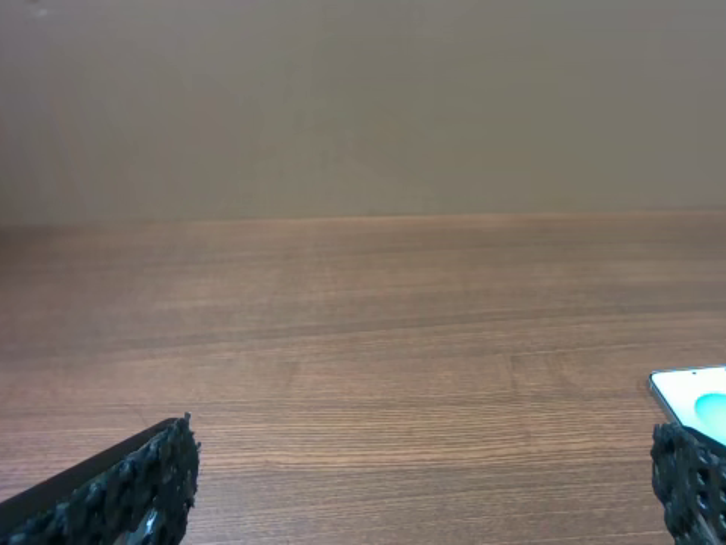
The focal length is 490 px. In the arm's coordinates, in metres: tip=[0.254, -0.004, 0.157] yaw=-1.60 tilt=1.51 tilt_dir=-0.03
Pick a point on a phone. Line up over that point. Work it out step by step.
Phone: at (711, 398)
Going straight down, the gripper lands: below the picture
Offset right in the picture: about 0.188 m
Offset up in the picture: about 0.181 m
Picture right, in the arm's axes = (cos(yaw), sin(yaw)) = (cos(-1.60), sin(-1.60)) = (-0.029, -1.000)
Picture up, in the arm's axes = (-sin(yaw), cos(yaw)) = (1.000, -0.029)
Move = offset right * picture right + offset up * picture up = 0.188 * (-0.029, -1.000) + 0.181 * (1.000, -0.029) = (0.176, -0.193) m
Goal = tip + move = (0.254, -0.004) + (0.176, -0.193) = (0.430, -0.197) m
Length of the move = sqrt(0.176^2 + (-0.193)^2) = 0.261 m
Lined up before the move (within 0.02 m)? 0.261 >= 0.02, so no
